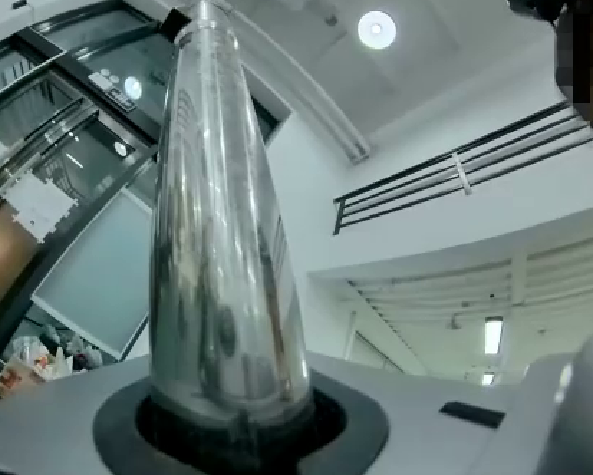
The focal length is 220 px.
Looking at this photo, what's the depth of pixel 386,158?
About 3.37 m
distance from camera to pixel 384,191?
About 2.80 m
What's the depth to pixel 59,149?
About 1.11 m
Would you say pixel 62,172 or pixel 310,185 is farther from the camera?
Pixel 310,185
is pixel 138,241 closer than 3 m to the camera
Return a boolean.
True
